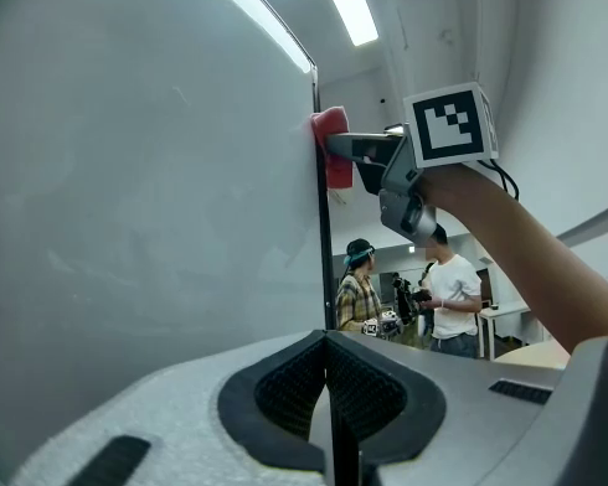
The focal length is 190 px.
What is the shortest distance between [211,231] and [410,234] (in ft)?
0.678

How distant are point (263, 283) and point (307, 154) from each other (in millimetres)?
166

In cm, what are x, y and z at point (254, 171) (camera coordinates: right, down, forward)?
(-4.1, -5.8, 14.6)

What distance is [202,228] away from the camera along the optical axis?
10.4 centimetres

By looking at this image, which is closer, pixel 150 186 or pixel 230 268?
pixel 150 186

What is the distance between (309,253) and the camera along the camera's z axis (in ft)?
0.614

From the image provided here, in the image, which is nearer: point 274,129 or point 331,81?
point 274,129

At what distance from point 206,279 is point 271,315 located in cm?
5.6

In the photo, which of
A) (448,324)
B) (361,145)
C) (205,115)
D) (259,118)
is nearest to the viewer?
(205,115)

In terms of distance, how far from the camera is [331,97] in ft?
6.289

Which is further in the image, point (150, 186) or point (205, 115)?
point (205, 115)

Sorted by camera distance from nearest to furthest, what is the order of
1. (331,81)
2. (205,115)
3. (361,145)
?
(205,115) < (361,145) < (331,81)

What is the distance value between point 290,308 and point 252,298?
40mm

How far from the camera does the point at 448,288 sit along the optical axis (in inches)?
42.19

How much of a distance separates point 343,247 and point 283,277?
4.075 metres

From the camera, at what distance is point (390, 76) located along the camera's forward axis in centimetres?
137.5

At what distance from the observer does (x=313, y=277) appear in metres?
0.185

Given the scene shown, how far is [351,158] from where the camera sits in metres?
0.207

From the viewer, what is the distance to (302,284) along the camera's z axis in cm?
16.9

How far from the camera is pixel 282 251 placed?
0.516 ft

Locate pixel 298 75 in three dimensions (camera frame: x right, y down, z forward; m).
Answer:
(-0.016, -0.282, 0.251)

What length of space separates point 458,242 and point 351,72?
4.156 metres

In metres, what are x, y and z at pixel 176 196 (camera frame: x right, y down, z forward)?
(-0.070, -0.025, 0.092)
